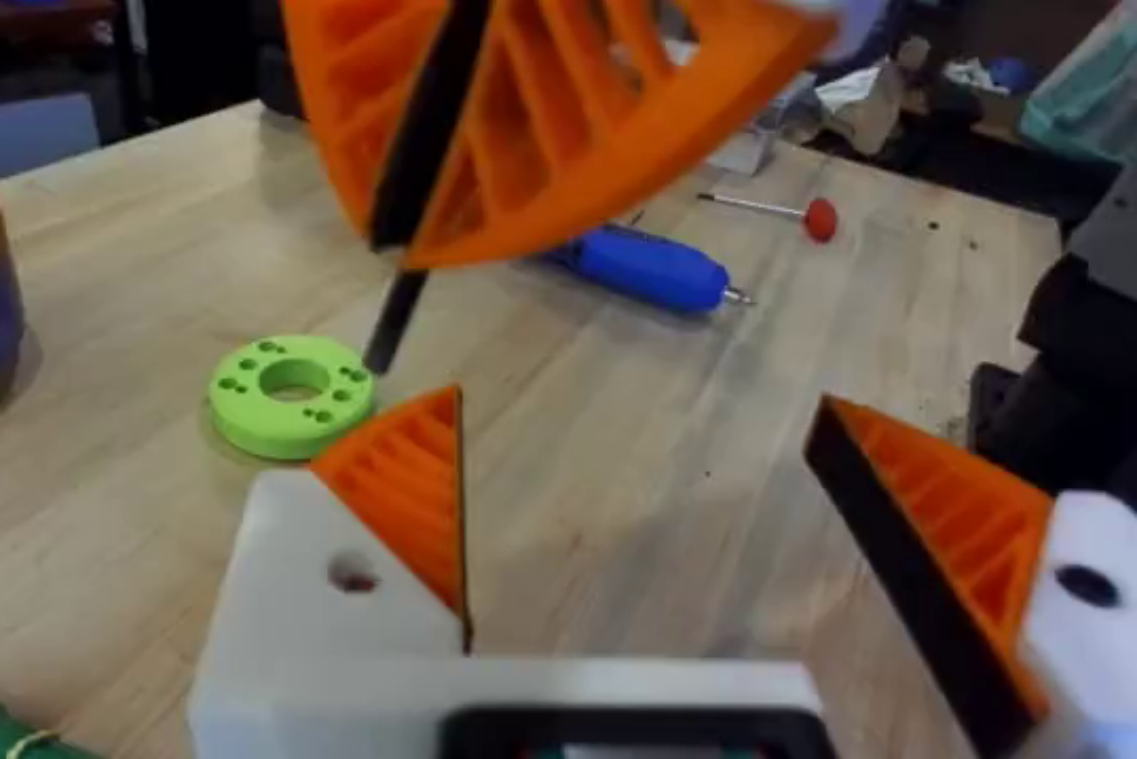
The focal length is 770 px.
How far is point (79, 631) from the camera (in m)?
0.309
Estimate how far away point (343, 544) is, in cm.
11.5
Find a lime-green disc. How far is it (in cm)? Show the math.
Pixel: (290, 385)
Opposite edges: (210, 398), (373, 398)
Apparent size = 373 - 210 = 163 px
True size ≈ 8.4 cm
Depth = focal length · true size / apparent size = 770 · 8.4 / 163 = 39.7 cm
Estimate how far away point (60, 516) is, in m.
0.353
